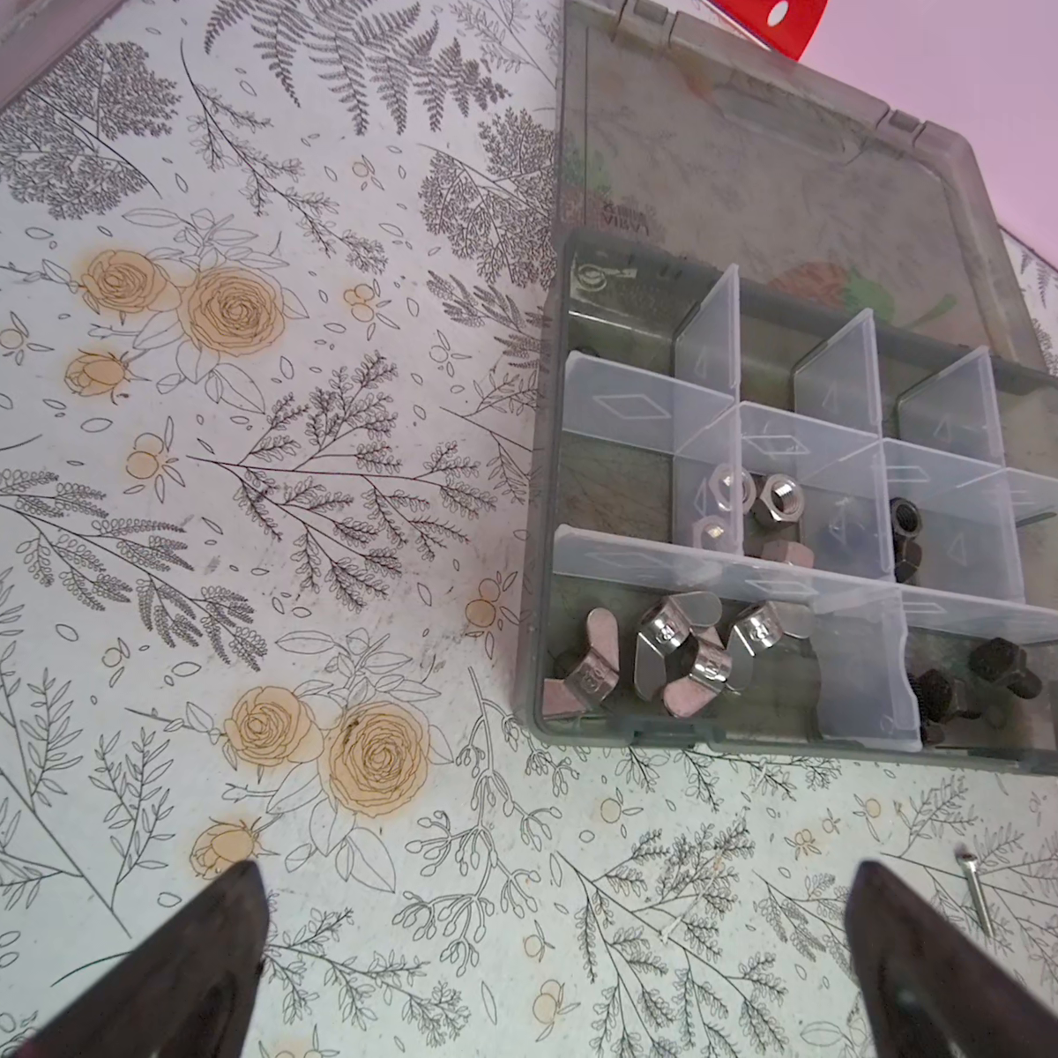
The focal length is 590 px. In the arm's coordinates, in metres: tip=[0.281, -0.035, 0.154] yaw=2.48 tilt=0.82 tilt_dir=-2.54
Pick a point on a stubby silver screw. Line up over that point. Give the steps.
Stubby silver screw: at (964, 857)
Spot straight below the gripper: (446, 804)
Error right in the image ≈ 0.248 m
Error up in the image ≈ -0.029 m
Image right, in the arm's axes = (cos(yaw), sin(yaw)) = (cos(2.48), sin(2.48)) = (-0.789, 0.614)
Image up, in the arm's axes = (-sin(yaw), cos(yaw)) = (-0.614, -0.789)
Move = error right × image right + error up × image up = 0.248 × (-0.789, 0.614) + (-0.029) × (-0.614, -0.789) = (-0.178, 0.175) m
New position = tip + move = (0.281, -0.035) + (-0.178, 0.175) = (0.103, 0.140) m
Distance to move = √((-0.178)² + 0.175²) = 0.250 m
Lined up to begin with (within 0.02 m)? 0.250 ≥ 0.02, so no
